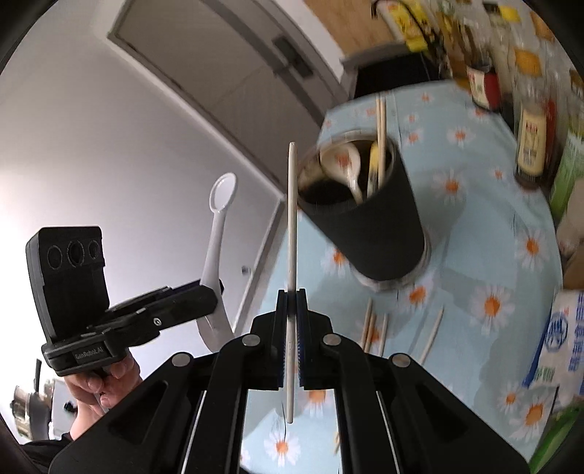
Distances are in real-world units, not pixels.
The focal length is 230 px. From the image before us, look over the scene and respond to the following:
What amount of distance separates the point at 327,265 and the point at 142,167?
51.42 inches

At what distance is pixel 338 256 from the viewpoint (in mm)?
341

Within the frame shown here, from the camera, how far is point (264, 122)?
1305mm

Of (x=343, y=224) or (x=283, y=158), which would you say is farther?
(x=283, y=158)

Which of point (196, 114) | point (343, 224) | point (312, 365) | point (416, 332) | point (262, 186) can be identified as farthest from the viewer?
point (262, 186)

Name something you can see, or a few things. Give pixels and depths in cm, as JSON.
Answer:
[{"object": "pale grey door", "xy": [226, 65], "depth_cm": 94.8}, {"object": "dark handle", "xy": [292, 62], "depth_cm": 87.1}]

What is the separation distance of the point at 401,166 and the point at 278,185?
5.835ft

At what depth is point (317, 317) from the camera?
97 mm

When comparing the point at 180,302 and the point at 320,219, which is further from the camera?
the point at 320,219

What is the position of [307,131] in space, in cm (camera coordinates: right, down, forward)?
(11.3, -70.0, 129.1)

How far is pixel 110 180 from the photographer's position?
0.937 metres

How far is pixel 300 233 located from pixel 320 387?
0.358m

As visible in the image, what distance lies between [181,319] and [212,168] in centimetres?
156.4

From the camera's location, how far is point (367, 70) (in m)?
0.712

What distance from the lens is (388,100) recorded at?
18.39 inches

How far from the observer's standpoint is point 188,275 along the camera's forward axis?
134.0 cm

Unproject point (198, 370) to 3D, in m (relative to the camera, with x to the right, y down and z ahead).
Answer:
(-0.033, 0.046, 0.066)

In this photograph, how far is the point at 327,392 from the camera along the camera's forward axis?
0.779 feet
